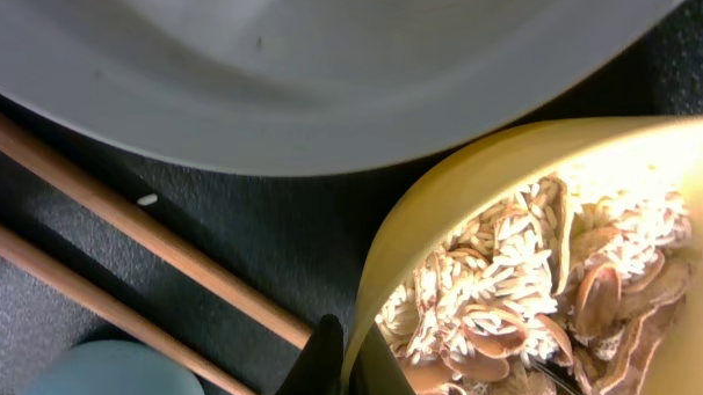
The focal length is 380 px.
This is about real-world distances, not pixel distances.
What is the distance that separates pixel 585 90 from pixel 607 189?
1.00 inches

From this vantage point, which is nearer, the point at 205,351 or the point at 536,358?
the point at 536,358

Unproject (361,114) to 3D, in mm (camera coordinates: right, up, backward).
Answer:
(2, 21, -93)

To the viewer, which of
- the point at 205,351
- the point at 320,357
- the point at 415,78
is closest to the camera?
the point at 320,357

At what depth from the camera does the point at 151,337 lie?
0.130 metres

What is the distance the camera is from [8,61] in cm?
7.6

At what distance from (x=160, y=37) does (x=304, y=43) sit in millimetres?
34

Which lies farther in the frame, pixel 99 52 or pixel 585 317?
pixel 585 317

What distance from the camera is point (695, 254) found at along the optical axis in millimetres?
100

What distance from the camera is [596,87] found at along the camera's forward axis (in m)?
0.095

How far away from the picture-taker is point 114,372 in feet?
0.402

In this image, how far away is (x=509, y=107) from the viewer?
8.3 centimetres

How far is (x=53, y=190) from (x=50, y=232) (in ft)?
0.051

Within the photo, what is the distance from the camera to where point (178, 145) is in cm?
8.7

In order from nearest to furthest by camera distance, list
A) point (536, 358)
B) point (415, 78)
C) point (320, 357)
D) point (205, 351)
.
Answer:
1. point (320, 357)
2. point (415, 78)
3. point (536, 358)
4. point (205, 351)

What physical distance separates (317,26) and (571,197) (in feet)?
0.245

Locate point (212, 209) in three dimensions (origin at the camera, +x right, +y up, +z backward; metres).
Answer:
(-0.040, -0.003, -0.109)

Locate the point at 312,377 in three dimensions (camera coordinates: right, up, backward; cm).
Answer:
(-0.7, -3.0, -6.3)

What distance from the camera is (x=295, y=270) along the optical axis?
11.9cm

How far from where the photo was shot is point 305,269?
0.390 ft

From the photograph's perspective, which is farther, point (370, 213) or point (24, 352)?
point (24, 352)

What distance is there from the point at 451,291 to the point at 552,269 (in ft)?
0.089

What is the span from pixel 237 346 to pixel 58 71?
100 mm
